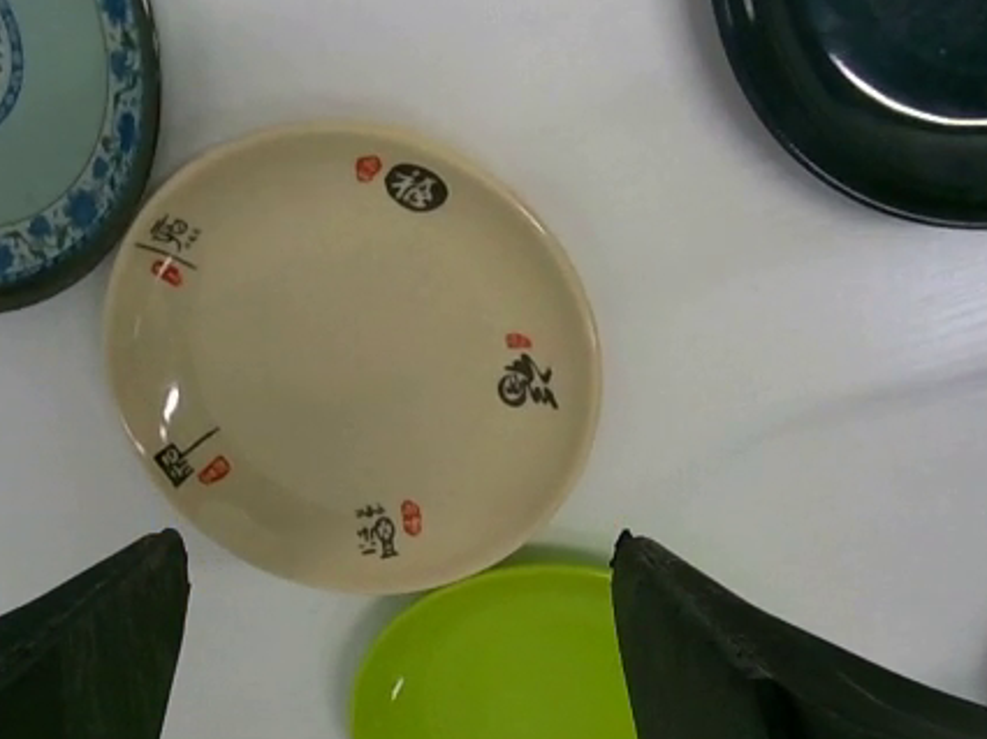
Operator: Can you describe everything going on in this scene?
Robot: The camera looks down on a white surface with a round beige plate decorated with black characters and red seal-like marks. Around it are partly visible dishes: a pale green one with a blue patterned rim at the upper left, a glossy dark one at the upper right, and a bright lime green one at the bottom. Two dark gripper fingers reach in from the lower corners.
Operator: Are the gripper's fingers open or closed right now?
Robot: Open, with a wide gap.
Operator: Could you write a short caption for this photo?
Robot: A robot gripper hovers over several colorful dishes on a white surface.
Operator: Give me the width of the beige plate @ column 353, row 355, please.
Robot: about 15.1 cm
